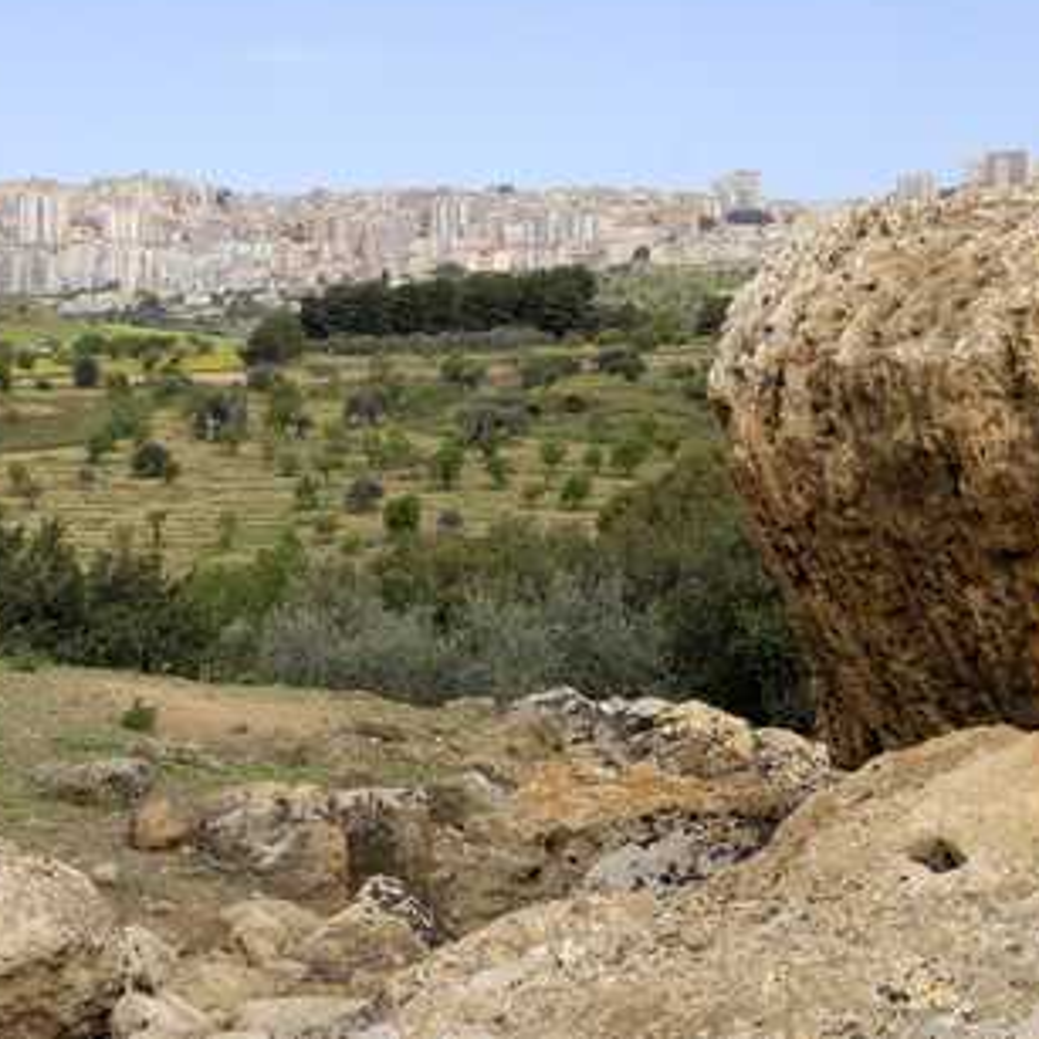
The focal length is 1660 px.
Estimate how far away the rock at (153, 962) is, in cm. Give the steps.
Opposite edges: (147, 928), (147, 993)
Actual size: about 30.1 cm
Size in the image = 993 - 928 = 65 px
Distance = focal length * actual size / size in the image = 1660 * 30.1 / 65 = 768.7 cm
